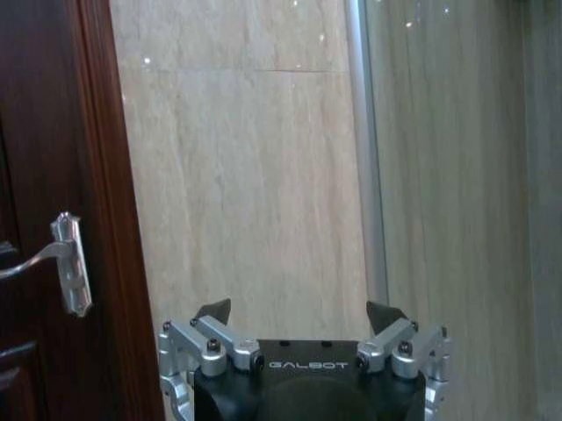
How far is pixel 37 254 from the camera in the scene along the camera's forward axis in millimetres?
480

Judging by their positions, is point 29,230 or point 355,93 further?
point 355,93

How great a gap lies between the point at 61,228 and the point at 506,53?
1395 mm

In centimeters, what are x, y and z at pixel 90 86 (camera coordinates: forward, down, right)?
(46.1, -15.4, -31.5)

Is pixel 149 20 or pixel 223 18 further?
pixel 223 18

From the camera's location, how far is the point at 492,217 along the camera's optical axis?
3.293 feet

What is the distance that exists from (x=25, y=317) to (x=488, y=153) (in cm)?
130.7

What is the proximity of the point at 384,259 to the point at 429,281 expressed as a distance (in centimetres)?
22.6

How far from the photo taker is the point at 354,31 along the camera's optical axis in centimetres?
69.6

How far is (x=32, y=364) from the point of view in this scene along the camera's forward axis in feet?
1.70

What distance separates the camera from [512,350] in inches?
41.72

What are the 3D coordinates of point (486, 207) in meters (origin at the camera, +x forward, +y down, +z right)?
(0.991, -0.015, 0.703)

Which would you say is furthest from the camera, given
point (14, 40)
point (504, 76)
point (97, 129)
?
point (504, 76)

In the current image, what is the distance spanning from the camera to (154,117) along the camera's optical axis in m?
0.51

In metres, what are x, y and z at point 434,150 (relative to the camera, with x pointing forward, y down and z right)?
(0.872, -0.144, 0.456)

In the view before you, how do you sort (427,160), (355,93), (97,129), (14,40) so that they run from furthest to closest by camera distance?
(427,160), (355,93), (14,40), (97,129)

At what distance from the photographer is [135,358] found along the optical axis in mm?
485

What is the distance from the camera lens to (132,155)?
49.9 cm

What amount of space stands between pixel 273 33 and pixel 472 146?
0.75m

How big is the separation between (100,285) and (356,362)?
20.51 inches

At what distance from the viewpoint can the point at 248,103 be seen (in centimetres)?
59.2

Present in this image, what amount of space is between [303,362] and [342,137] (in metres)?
0.62

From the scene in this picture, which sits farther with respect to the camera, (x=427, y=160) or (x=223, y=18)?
(x=427, y=160)
